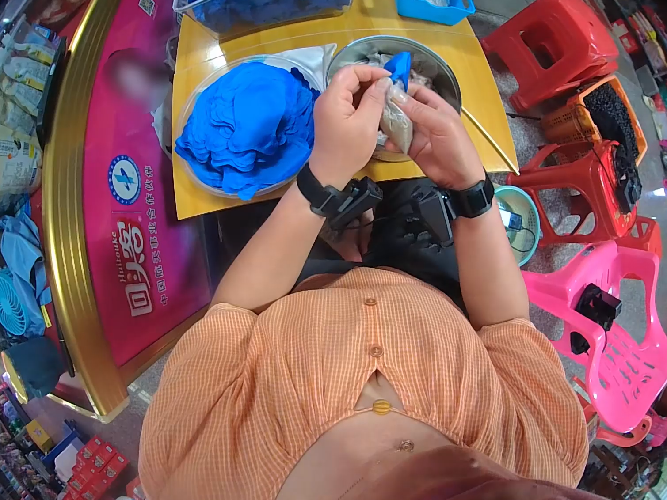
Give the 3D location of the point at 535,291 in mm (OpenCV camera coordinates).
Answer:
(642, 126, 680)

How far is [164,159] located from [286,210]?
0.384m

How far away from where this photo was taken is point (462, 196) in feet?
0.853

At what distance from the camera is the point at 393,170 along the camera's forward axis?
390 mm

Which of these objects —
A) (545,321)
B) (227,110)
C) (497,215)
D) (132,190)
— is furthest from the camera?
(545,321)

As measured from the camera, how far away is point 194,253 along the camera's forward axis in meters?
0.587

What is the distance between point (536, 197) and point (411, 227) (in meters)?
0.649

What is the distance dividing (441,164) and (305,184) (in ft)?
0.479

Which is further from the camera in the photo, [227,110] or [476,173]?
[227,110]

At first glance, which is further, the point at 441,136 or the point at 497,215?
the point at 497,215

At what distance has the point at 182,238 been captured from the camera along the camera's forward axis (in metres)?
0.533

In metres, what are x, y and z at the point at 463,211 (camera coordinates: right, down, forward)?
(0.141, -0.042, 0.270)

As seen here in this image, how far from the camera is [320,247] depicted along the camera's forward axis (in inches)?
21.50

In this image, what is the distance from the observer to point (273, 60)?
13.84 inches

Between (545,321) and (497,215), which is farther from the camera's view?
(545,321)

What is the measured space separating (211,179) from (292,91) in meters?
0.179

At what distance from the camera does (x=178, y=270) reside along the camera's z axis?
20.07 inches

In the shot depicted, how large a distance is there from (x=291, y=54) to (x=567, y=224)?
3.969ft

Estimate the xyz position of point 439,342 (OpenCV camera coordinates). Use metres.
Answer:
(0.102, 0.088, 0.236)

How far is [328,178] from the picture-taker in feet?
0.857

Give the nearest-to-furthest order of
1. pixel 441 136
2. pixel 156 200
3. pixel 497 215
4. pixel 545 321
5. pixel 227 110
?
pixel 441 136
pixel 497 215
pixel 227 110
pixel 156 200
pixel 545 321

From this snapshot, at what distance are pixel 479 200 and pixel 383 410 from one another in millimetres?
225

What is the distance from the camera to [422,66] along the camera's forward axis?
1.146 ft
